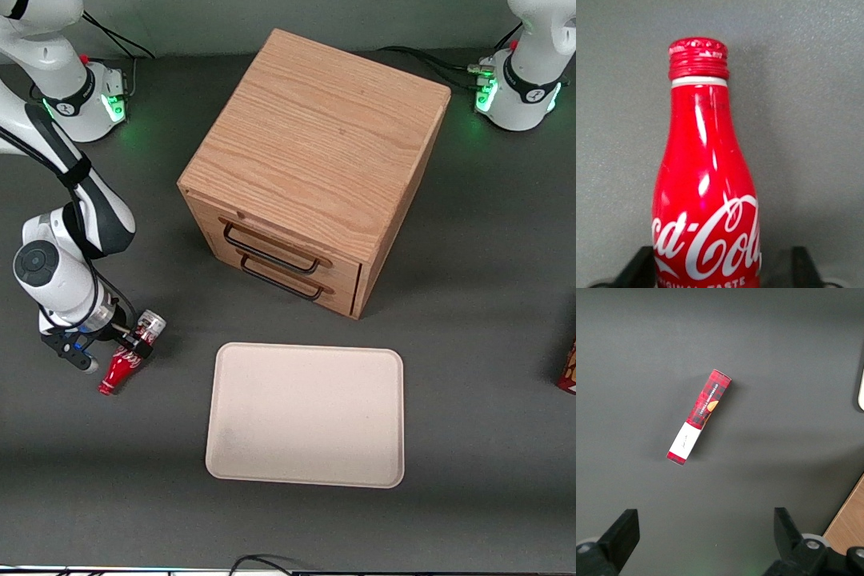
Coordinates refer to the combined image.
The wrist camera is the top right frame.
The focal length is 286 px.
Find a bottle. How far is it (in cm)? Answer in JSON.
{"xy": [706, 203], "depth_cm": 11.4}
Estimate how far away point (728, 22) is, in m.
0.155
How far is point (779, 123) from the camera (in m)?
0.155
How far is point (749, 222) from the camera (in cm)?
12.2
